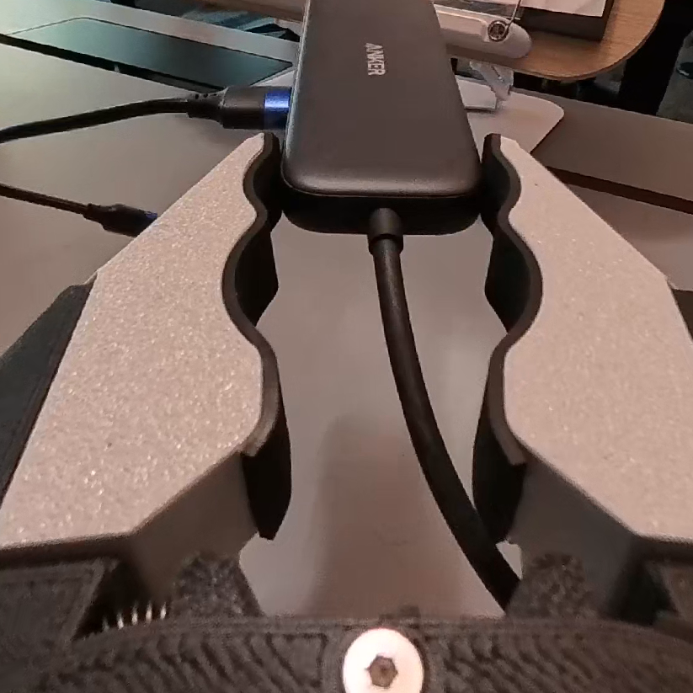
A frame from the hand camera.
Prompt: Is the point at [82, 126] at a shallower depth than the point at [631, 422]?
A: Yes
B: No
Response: B: No

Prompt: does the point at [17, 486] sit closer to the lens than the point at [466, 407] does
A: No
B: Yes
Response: B: Yes

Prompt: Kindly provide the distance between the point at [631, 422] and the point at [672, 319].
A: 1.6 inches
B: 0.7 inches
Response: B: 0.7 inches

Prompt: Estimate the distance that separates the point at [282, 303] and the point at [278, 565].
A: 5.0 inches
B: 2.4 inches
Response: A: 5.0 inches

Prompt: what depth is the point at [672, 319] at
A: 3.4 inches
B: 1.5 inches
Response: A: 3.4 inches

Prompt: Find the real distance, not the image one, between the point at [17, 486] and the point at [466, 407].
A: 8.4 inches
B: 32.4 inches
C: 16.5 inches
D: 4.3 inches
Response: A: 8.4 inches

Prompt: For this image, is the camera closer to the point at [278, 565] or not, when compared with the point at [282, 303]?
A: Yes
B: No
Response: A: Yes

